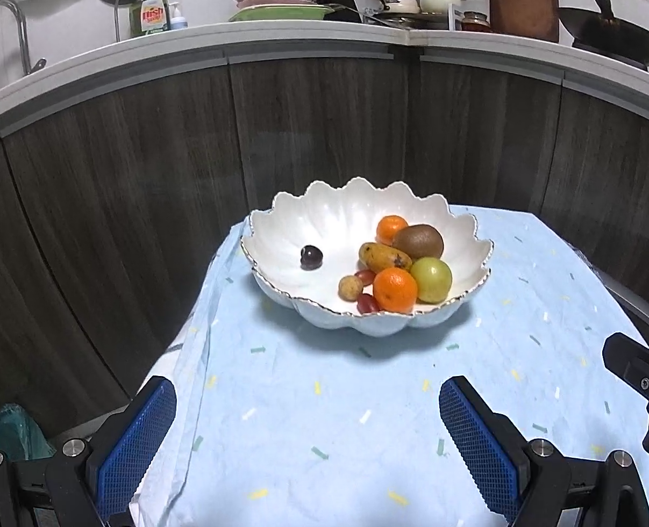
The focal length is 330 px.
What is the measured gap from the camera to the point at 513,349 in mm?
294

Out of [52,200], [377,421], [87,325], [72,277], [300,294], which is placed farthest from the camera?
[87,325]

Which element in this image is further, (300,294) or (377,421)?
(300,294)

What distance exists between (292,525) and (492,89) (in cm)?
74.1

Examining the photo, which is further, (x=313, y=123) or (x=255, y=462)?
(x=313, y=123)

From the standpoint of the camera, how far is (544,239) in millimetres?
465

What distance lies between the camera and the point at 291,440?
0.750 feet

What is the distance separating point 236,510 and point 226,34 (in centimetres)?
60.8

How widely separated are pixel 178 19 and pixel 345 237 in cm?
85.9

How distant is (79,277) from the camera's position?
0.47 meters

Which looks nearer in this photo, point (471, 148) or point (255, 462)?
point (255, 462)

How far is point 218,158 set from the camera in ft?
1.79

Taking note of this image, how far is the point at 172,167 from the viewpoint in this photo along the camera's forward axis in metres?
0.50

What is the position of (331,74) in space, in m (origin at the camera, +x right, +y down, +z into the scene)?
(0.018, -0.384, 0.591)

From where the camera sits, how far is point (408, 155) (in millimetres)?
808

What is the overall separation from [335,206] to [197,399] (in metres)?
0.32

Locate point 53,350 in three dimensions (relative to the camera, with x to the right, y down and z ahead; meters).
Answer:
(-0.537, 0.164, 0.475)

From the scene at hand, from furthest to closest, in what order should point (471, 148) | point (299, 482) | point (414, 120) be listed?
point (414, 120) → point (471, 148) → point (299, 482)

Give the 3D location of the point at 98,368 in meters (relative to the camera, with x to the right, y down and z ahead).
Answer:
(-0.480, 0.216, 0.556)

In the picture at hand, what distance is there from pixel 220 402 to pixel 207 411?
1.4cm

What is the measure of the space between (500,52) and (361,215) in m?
0.44

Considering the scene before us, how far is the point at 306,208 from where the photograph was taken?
0.46 m

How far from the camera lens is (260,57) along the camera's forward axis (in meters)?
0.49
